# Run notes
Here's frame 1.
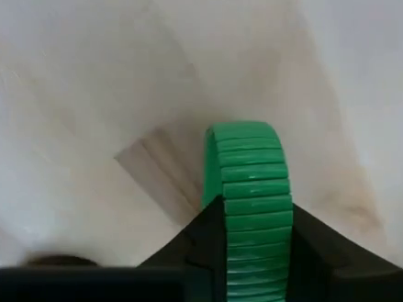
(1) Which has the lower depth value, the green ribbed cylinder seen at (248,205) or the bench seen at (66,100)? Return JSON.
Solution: {"result": "green ribbed cylinder"}
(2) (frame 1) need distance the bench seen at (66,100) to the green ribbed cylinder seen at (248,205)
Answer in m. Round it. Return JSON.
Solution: {"result_m": 0.07}
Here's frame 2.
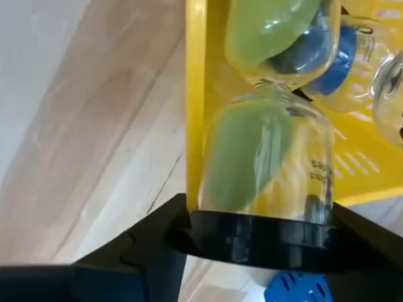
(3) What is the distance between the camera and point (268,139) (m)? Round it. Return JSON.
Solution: {"result_m": 0.07}
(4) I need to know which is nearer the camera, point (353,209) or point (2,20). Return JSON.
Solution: {"result": "point (2,20)"}
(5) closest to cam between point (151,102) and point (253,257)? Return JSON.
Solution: {"result": "point (253,257)"}
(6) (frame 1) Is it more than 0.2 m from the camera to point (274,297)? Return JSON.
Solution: {"result": false}
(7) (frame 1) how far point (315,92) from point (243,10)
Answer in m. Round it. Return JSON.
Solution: {"result_m": 0.04}
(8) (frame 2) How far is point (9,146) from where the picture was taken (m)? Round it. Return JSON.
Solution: {"result_m": 0.13}
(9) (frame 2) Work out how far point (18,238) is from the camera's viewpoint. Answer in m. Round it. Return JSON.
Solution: {"result_m": 0.15}
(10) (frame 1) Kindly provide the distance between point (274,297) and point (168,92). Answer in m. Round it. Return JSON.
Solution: {"result_m": 0.08}
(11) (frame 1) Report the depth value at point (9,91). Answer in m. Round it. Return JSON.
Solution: {"result_m": 0.10}
